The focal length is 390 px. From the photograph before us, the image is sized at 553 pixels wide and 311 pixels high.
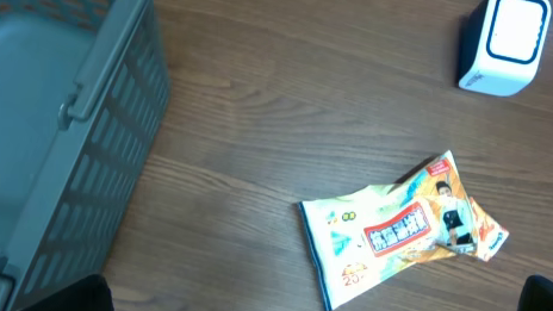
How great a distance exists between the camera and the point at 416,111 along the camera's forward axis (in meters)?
0.54

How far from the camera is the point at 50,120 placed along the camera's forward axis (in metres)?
0.49

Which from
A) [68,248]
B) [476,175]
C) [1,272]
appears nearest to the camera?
[1,272]

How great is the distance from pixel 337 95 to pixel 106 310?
0.47m

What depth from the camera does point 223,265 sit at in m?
0.48

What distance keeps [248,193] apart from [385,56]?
276 mm

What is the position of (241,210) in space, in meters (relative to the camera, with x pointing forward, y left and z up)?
(0.497, 0.044, -0.070)

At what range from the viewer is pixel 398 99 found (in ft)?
1.77

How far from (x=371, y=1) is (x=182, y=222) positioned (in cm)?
40.9

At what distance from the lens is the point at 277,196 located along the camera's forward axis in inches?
19.77

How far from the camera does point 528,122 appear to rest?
1.784ft

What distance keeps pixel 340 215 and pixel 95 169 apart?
277 mm

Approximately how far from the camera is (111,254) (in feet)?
1.57

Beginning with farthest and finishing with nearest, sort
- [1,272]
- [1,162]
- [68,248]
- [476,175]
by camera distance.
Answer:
1. [476,175]
2. [1,162]
3. [68,248]
4. [1,272]

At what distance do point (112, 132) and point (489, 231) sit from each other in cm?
44.6

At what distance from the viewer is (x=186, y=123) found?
1.687 ft

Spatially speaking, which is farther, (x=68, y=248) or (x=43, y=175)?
(x=68, y=248)

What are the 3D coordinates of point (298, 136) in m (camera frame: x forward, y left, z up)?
(0.519, -0.031, 0.025)

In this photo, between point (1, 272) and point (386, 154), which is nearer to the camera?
point (1, 272)

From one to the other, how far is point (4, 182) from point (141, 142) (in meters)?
0.19

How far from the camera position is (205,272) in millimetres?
481

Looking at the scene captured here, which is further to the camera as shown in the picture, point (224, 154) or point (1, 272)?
point (224, 154)

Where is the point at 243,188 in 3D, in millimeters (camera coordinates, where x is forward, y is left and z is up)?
(502, 41, -43)
